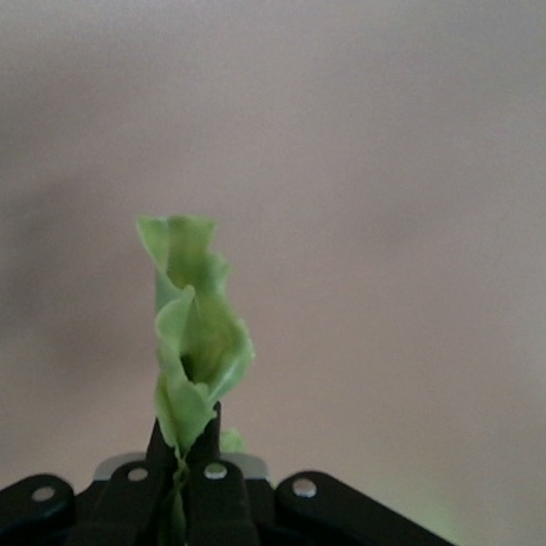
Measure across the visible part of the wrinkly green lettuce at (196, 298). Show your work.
Real size ~ 5.4 cm
Edge pixels: (188, 215), (209, 421)
Apparent size = sqrt((209 - 188)**2 + (421 - 215)**2) = 207 px
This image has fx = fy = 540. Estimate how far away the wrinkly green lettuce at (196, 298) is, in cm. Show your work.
Depth = focal length * real size / apparent size = 540 * 5.4 / 207 = 14.1 cm
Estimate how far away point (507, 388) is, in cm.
43.5
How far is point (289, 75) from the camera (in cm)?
29.0
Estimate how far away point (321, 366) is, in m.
0.381
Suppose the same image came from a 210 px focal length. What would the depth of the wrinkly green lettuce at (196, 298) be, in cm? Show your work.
Depth = focal length * real size / apparent size = 210 * 5.4 / 207 = 5.5 cm
